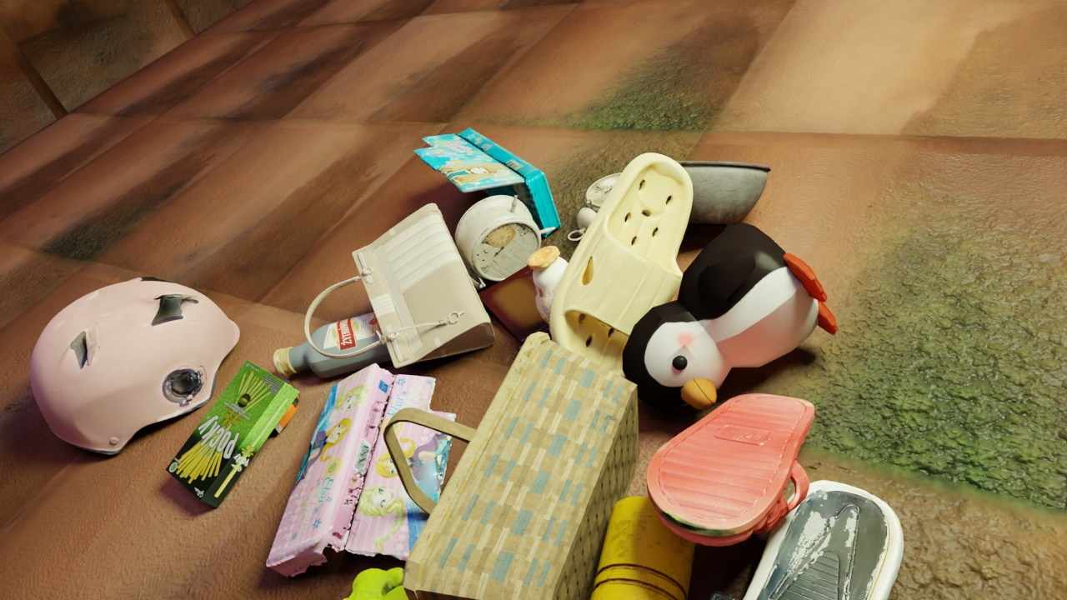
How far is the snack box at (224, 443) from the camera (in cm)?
85.4
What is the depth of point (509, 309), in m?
0.903
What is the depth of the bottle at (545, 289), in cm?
82.6
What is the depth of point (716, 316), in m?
0.649
